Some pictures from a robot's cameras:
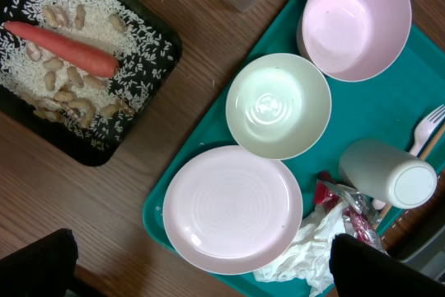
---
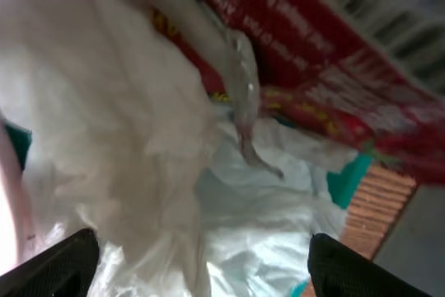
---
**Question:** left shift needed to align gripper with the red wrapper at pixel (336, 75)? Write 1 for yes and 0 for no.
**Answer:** 0

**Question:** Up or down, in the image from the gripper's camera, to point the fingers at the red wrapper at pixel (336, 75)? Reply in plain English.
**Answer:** Move the hand up.

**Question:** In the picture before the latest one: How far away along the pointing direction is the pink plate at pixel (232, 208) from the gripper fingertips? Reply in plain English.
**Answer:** Roughly 22.8cm ahead of the tips.

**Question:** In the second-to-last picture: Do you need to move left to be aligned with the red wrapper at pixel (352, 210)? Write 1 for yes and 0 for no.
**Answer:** 0

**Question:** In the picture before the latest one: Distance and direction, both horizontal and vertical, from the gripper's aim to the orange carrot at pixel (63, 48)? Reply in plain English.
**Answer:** Move 15.9cm left and 4.2cm up.

